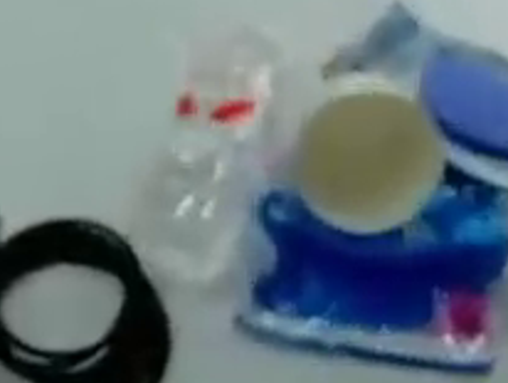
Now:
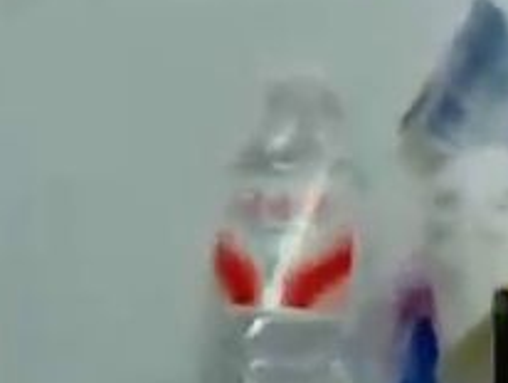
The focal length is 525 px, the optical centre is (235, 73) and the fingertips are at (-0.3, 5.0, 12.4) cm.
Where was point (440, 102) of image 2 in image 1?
[353, 65]
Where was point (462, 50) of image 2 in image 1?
[373, 37]
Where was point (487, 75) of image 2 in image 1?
[391, 55]
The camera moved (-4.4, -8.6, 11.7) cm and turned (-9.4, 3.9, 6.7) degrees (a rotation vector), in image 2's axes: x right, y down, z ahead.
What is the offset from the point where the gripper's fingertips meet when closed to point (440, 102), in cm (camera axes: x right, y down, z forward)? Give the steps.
In image 1: (353, 65)
Lens distortion: significant, but it mostly cancels in the depth
Corrected for the turn = (353, 65) rotated by (9.4, -3.9, -6.7) degrees = (311, -33)
Parallax in y = -33 - 102 = -135 px
Pixels from centre = -33 - 73 = -106 px
Depth = (focal length × move down - pixels from centre × move ahead) / parallax = (525 × (-8.6) - (-106) × 11.7) / (-135) = (-4515 - (-1240.2)) / (-135) = -3274.8 / (-135) = 24.3 cm
Right of the camera ≈ 10.0 cm
Down from the camera ≈ 1.4 cm
From the fingertips = (right, down, depth) - fingertips = (10.0, 1.4, 24.3) - (-0.3, 5.0, 12.4) = (10.3, -3.6, 11.9) cm
Between the fingers? no
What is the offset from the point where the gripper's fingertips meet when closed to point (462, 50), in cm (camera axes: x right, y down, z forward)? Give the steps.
In image 1: (373, 37)
Lens distortion: too large to triangulate
Depth ≈ 24.8 cm
Right of the camera ≈ 11.5 cm
Down from the camera ≈ -1.2 cm
From the fingertips = (right, down, depth) - fingertips = (11.5, -1.2, 24.8) - (-0.3, 5.0, 12.4) = (11.8, -6.2, 12.4) cm
Between the fingers? no
